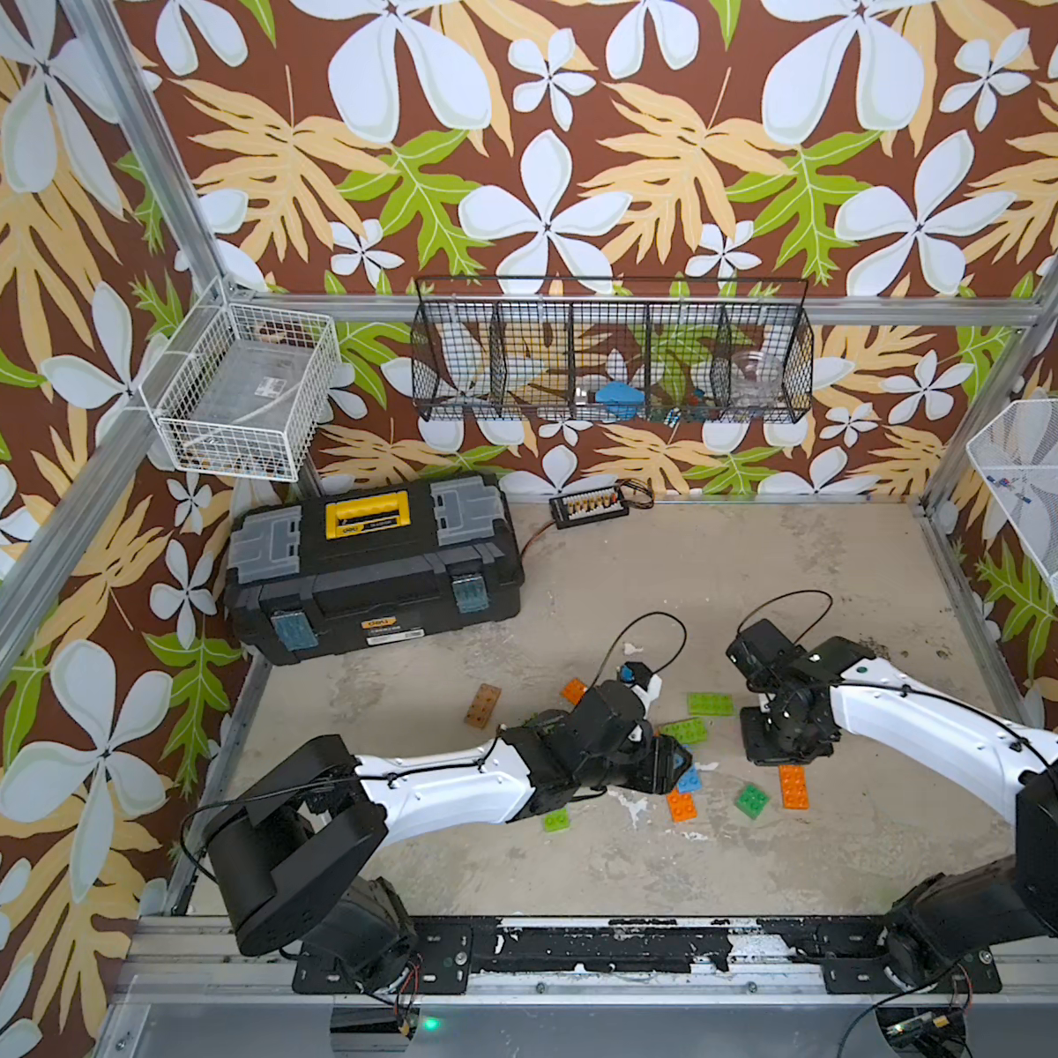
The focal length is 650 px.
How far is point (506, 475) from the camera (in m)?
1.241
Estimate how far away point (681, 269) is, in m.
0.921
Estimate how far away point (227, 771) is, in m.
0.953
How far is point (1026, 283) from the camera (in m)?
0.941
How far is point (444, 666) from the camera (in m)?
1.007
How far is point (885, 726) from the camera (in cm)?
56.6
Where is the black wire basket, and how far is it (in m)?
(548, 348), 1.008 m
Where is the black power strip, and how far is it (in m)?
(607, 503), 1.207 m
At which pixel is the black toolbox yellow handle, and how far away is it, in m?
(332, 572), 0.904 m
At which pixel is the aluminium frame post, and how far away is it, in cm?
(1023, 358), 100.3 cm
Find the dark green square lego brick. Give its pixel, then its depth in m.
(750, 800), 0.863 m
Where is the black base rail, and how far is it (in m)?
(870, 955), 0.758 m
